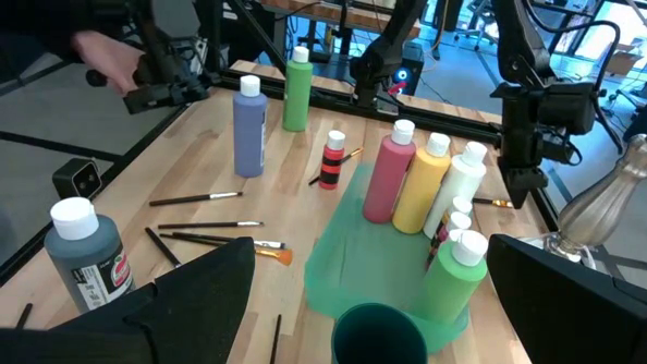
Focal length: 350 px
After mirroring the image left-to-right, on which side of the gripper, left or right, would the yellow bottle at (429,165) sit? left
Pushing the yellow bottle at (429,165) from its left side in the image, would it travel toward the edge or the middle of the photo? the edge
